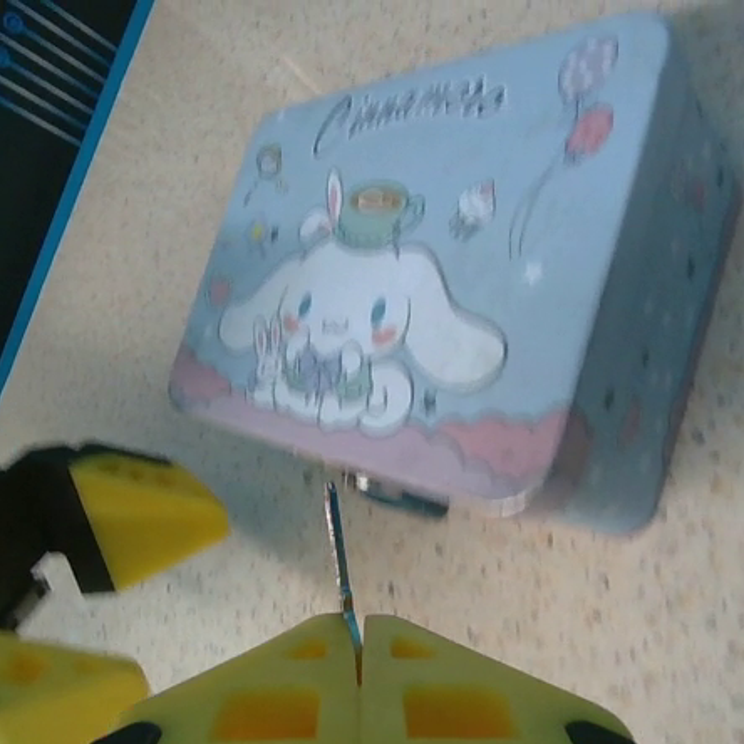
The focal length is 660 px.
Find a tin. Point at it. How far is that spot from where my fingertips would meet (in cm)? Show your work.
Where the fingertips would meet: at (360, 652), depth ≈ 9.3 cm
Tin: at (483, 252), depth ≈ 17.2 cm
Ahead = object depth - fingertip depth = 17.2 - 9.3 = 7.9 cm
Right of the fingertips ≈ 3.3 cm
Down from the fingertips ≈ -7.6 cm
Distance = √(ahead² + right² + down²) = √(7.9² + 3.3² + (-7.6)²) = 11.4 cm
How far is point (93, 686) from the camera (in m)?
0.16
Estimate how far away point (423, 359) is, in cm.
17.8
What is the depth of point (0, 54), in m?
0.64
